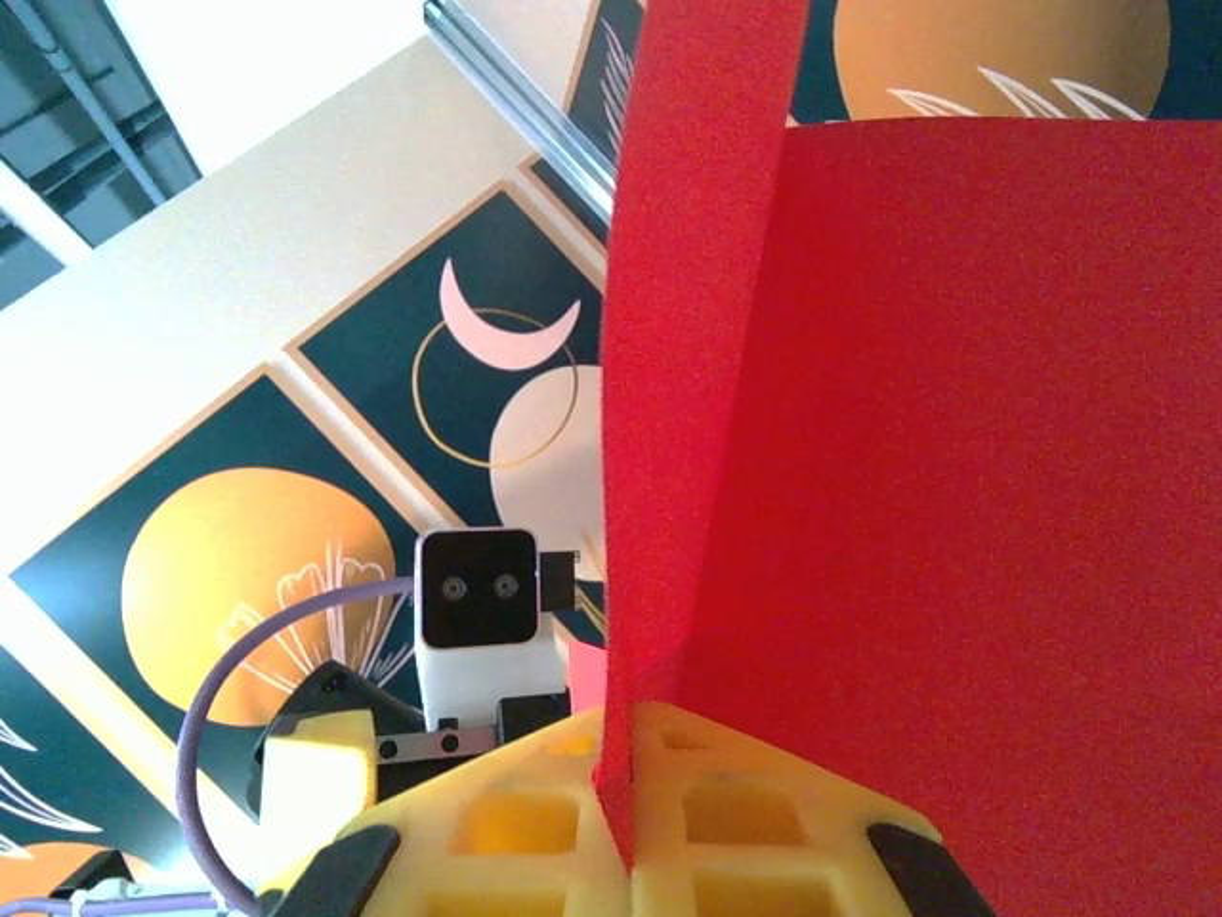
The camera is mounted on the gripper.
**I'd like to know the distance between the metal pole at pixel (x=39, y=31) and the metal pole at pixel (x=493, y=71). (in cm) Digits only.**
227.1

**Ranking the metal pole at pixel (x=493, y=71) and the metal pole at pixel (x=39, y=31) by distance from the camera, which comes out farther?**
metal pole at pixel (x=39, y=31)

